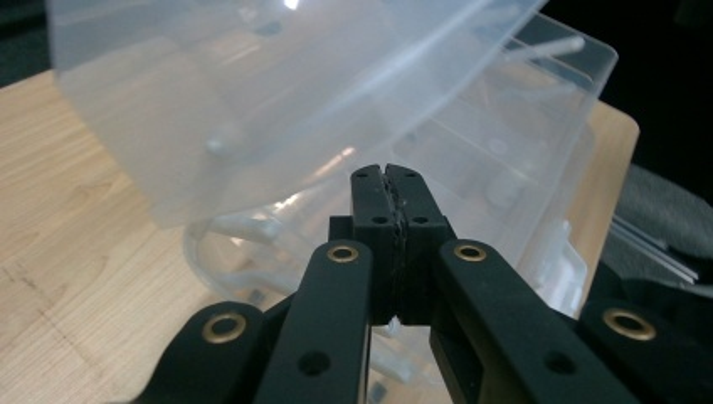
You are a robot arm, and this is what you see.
Operator: At what distance from the camera does the spot at (345, 307) appear, in inches?
Robot: about 2.5 inches
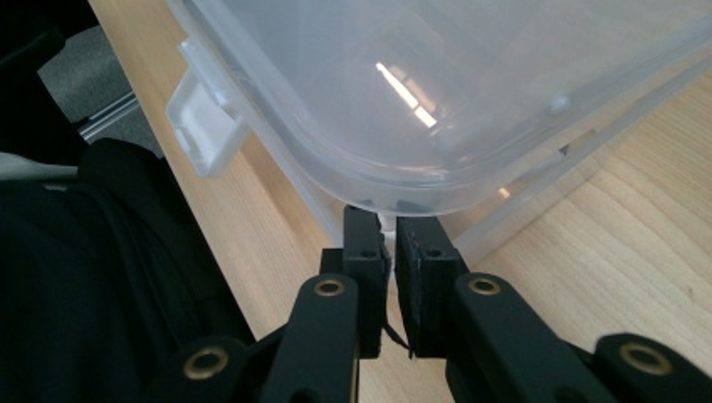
Operator: At what distance from the camera does the spot at (158, 298) appear, in inches?
Robot: about 10.1 inches
